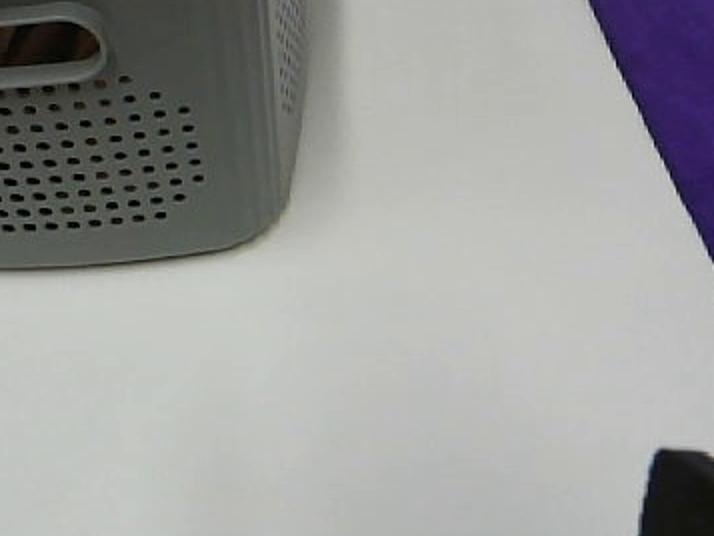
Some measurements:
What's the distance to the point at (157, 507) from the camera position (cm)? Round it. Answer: About 40 cm.
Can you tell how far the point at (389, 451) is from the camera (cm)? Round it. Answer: The depth is 41 cm.
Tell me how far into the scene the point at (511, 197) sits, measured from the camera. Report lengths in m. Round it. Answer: 0.50 m from the camera.
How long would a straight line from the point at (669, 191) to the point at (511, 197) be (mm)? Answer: Around 74 mm.
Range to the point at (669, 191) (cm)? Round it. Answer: It's 50 cm away.
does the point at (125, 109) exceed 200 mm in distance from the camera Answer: yep
